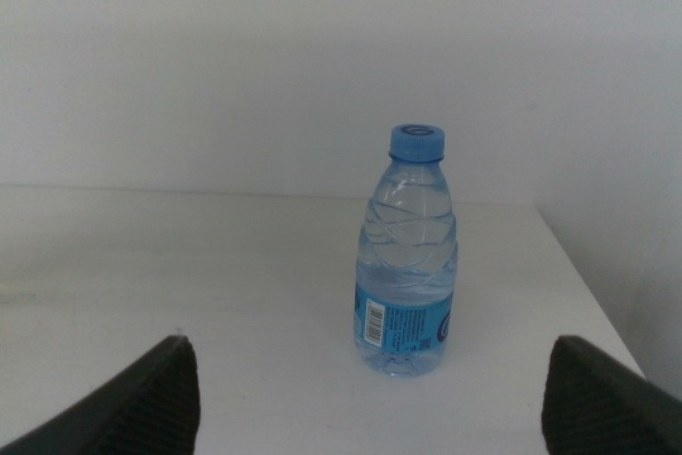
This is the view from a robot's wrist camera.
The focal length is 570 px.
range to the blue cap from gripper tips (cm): 22.7
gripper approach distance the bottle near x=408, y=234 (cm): 22.3
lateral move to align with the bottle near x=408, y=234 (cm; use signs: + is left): -3.4
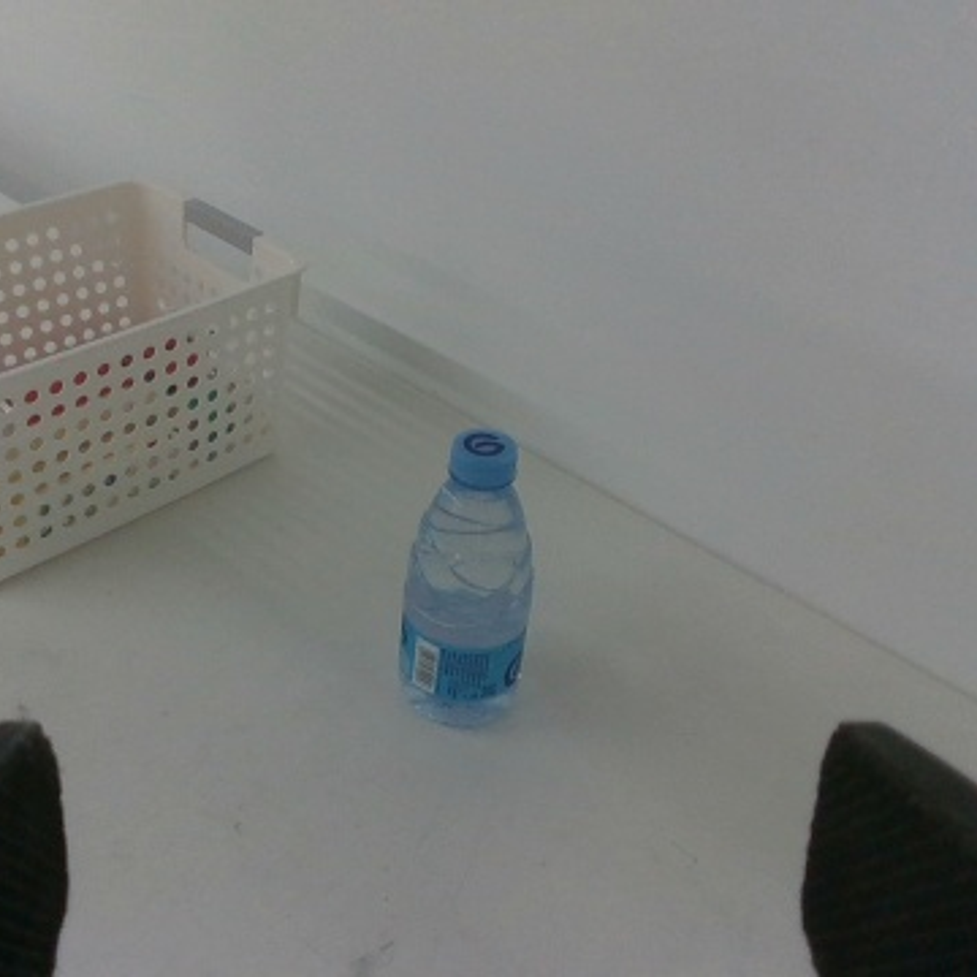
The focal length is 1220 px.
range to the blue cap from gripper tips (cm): 45.0
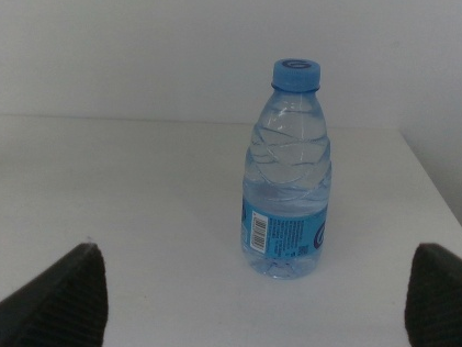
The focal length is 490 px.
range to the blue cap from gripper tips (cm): 22.7
